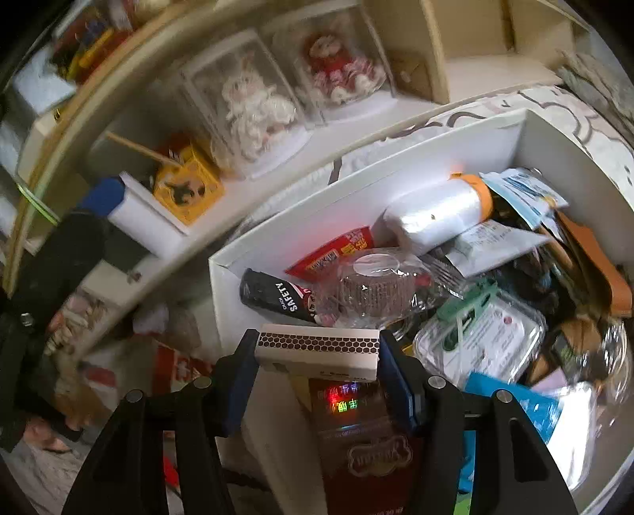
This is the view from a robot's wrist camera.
Q1. Please compare the orange core located at (x=436, y=206) and the spot at (x=174, y=287) and say which is nearer to the camera. Tell me briefly.
A1. The orange core located at (x=436, y=206), it seems.

Q2. Give me the range from the camera to the black tube marked SAFETY located at (x=273, y=297). Tell me briefly.
A2. It's roughly 16.6cm from the lens.

Q3. What is the Euclidean distance between the black tube marked SAFETY located at (x=273, y=297) and the white cardboard box located at (x=436, y=159)? Tell me briefly.
A3. I get 15.4cm.

Q4. How distant is the spot at (x=178, y=134) from the orange core located at (x=436, y=206)? Tell me briefly.
A4. My estimate is 53.5cm.

Q5. The spot at (x=212, y=415) and the white cardboard box located at (x=436, y=159): how much farther off is the second one? Tell me briefly.
A5. 8.5cm, approximately.

Q6. The spot at (x=367, y=77) nearer to the lens than the spot at (x=143, y=160)? True or false?
A6. true

Q7. Is the spot at (x=178, y=134) more distant from the camera than 20cm? True or false?
A7. true

Q8. distance camera the spot at (x=182, y=259)
Tell me briefly.
A8. The depth is 35.7cm.

